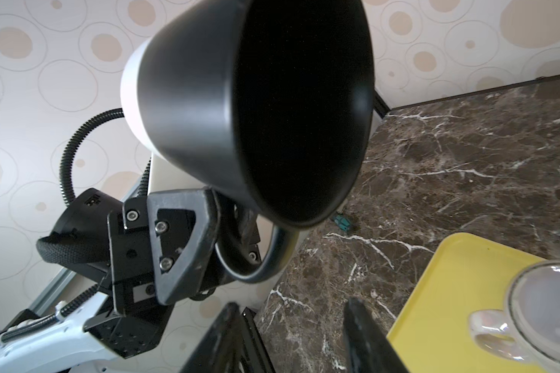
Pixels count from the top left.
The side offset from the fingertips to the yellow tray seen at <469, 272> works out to 256 mm right.
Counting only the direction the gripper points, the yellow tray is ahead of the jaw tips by 197 mm.
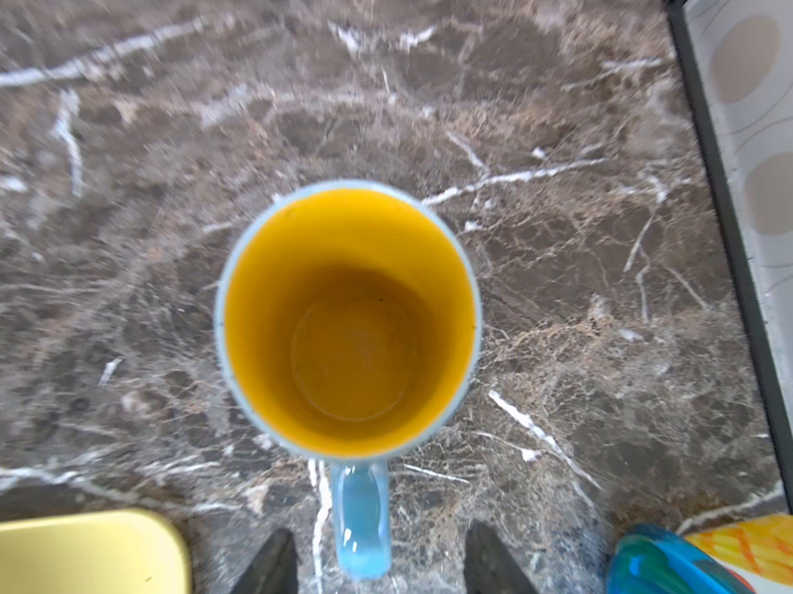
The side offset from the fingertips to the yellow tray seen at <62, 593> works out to 165 mm left.
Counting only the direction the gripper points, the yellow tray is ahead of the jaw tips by 59 mm.
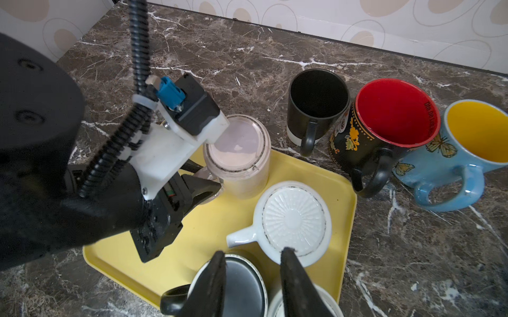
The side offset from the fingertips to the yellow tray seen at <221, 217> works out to 51 mm left.
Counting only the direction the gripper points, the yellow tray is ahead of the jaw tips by 160 mm.
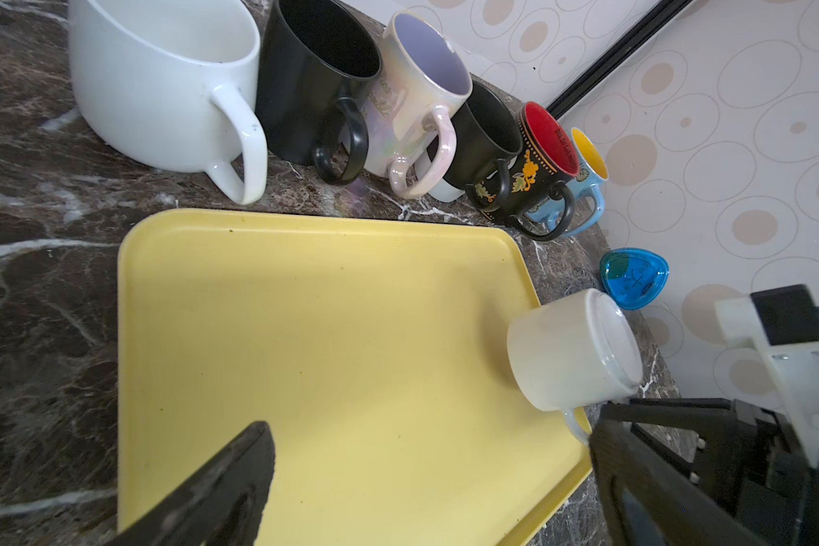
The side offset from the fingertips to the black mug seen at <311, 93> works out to 84 mm left.
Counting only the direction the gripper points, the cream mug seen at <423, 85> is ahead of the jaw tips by 223 mm.
